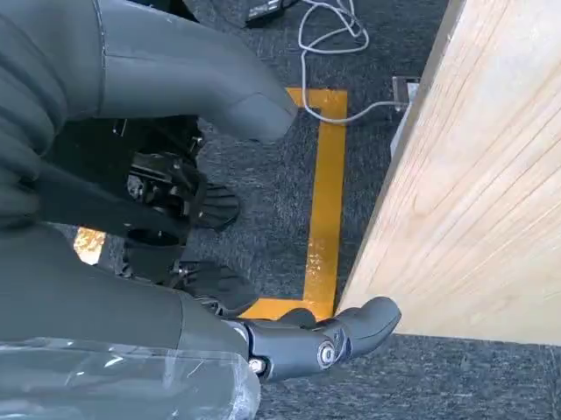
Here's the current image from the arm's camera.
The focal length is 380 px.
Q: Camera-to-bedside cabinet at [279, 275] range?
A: I don't see the bedside cabinet anywhere in the frame.
Q: Give a pixel on the table, and its distance along the optical axis in inches.
A: [540, 175], 8.1 inches
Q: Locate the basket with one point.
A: The camera can't see the basket from here.
Q: What is the distance between the camera and point [504, 312]?
A: 19.7 inches
Q: Answer this for the image: point [272, 238] closer to the camera than point [461, 107]?
A: no
